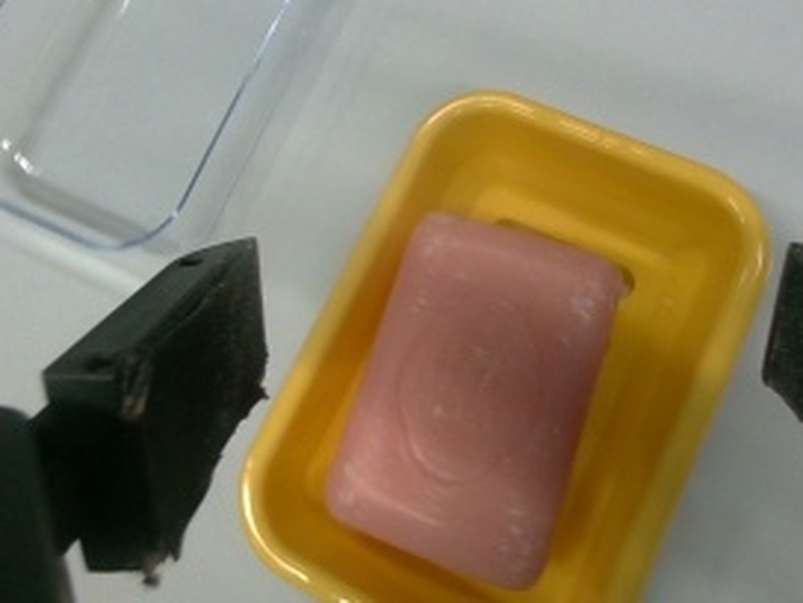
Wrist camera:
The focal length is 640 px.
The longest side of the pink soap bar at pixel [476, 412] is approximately 7.6 cm.
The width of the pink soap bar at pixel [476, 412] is 5.0 cm.
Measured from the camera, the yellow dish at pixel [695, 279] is 16.4 cm away.
